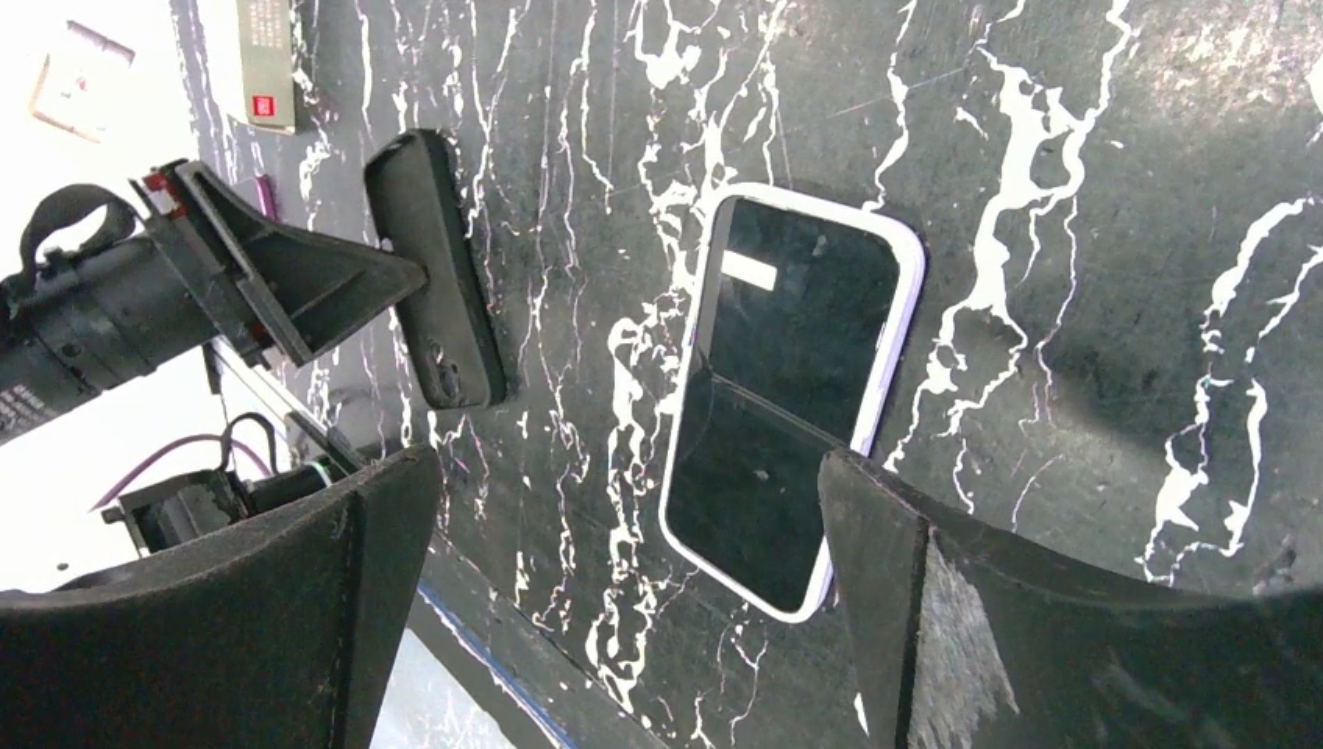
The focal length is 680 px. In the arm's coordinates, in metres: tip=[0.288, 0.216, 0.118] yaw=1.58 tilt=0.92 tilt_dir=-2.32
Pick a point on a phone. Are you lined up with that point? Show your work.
Phone: pixel (810, 264)
Going straight down, the gripper lands at: (836, 374)
Gap right in the picture ~ -0.011 m
Gap up in the picture ~ 0.034 m
Picture right, in the arm's axes = (cos(yaw), sin(yaw)) = (cos(1.58), sin(1.58)) = (-0.009, 1.000)
Picture up, in the arm's axes = (-sin(yaw), cos(yaw)) = (-1.000, -0.009)
Move = gap right * picture right + gap up * picture up = -0.011 * (-0.009, 1.000) + 0.034 * (-1.000, -0.009) = (-0.034, -0.011) m
Target = tip + move = (0.288, 0.216) + (-0.034, -0.011) = (0.254, 0.205) m
Distance to move = sqrt((-0.034)**2 + (-0.011)**2) = 0.036 m
Lined up (within 0.02 m)? 0.036 >= 0.02, so no
